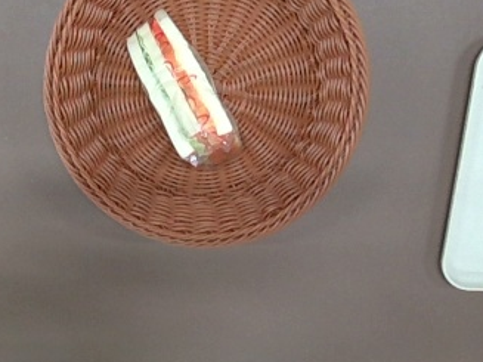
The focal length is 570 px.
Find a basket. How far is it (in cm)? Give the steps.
Position in the image: (272, 25)
Opposite edges: (64, 10), (351, 153)
Apparent size = sqrt((351 - 64)**2 + (153 - 10)**2) = 321 px
Actual size ~ 28.8 cm
Depth = focal length * actual size / apparent size = 570 * 28.8 / 321 = 51.1 cm
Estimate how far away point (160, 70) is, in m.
0.494
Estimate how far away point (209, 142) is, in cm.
45.7
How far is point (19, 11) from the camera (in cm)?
55.4
